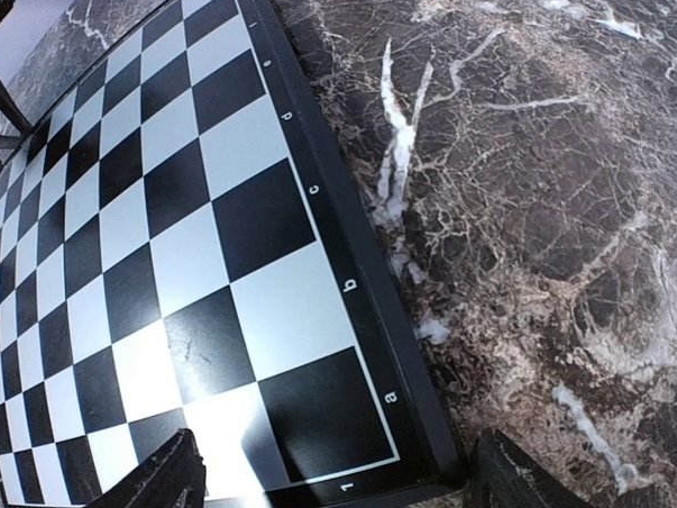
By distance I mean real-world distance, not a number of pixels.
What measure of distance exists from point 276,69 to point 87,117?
0.136 metres

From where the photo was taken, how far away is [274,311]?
0.113 m

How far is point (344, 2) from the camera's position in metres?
0.155

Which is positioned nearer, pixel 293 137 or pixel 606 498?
pixel 606 498

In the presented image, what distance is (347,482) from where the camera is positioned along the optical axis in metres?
0.093

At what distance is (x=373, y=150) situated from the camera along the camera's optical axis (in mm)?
130

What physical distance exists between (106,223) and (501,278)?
0.526 feet

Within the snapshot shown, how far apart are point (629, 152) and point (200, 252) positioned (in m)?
0.150

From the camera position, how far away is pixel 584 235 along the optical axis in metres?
0.099

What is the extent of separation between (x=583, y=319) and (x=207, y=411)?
0.387 feet

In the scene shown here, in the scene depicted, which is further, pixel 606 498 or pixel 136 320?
pixel 136 320

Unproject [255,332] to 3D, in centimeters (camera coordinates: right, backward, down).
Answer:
(-2.5, -11.3, 2.4)

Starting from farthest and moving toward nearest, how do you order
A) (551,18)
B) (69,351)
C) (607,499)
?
(69,351) → (551,18) → (607,499)

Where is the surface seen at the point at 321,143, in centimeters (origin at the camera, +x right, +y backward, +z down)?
(-0.6, -12.4, -3.7)

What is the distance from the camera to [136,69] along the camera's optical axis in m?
0.183

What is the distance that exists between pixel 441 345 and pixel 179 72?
0.553 feet

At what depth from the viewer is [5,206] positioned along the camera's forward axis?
209 millimetres

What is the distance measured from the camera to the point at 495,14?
0.127m

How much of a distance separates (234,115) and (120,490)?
0.429 feet

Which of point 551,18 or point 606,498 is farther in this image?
point 551,18

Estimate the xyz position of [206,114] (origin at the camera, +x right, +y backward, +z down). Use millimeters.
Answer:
(-55, -147, -58)

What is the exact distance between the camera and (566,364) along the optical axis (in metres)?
0.093

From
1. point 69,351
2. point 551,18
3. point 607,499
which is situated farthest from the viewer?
point 69,351
